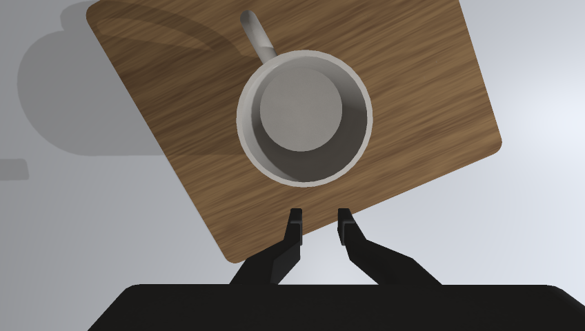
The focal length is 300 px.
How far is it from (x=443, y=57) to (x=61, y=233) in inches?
14.82

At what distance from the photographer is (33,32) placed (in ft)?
0.801

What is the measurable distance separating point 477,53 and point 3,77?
39.1cm

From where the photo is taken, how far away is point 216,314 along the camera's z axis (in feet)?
0.210

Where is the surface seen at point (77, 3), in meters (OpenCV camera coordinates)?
(-0.169, -0.127, 0.239)

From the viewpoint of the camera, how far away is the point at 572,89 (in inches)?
9.92

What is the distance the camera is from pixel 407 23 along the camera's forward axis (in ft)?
0.787

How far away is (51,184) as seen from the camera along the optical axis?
275mm

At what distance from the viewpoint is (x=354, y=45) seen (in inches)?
9.61

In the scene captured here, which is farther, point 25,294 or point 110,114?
point 25,294

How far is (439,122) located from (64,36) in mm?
317

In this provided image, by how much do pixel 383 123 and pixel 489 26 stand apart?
0.110 m

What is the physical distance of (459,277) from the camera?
296mm

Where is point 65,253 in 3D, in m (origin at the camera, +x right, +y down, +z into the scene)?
(-0.219, 0.085, 0.292)

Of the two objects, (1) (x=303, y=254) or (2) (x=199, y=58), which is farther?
(1) (x=303, y=254)

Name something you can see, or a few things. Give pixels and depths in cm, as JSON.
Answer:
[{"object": "mug", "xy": [301, 113], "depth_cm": 25.4}]

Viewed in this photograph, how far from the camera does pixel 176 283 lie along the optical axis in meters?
0.299
